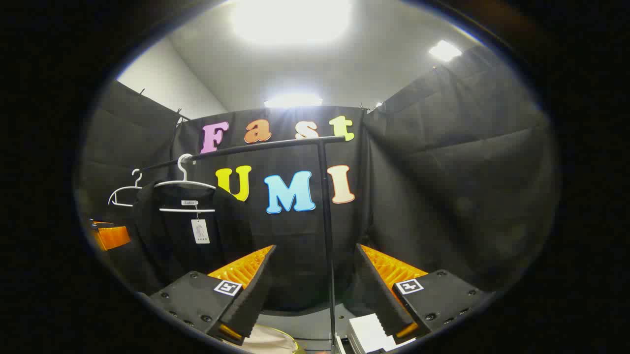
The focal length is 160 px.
The nearer to the camera, of the surface at (404, 205) and the surface at (298, 241), is the surface at (404, 205).
The camera is separated from the surface at (301, 230) by 1.047 metres.
From the lens, the surface at (298, 110) is about 1.294 metres away.
Comparing the surface at (205, 213) and the surface at (196, 101), the more distant object is the surface at (196, 101).
Along the camera's viewing axis, the surface at (425, 90) is 0.537 metres out.
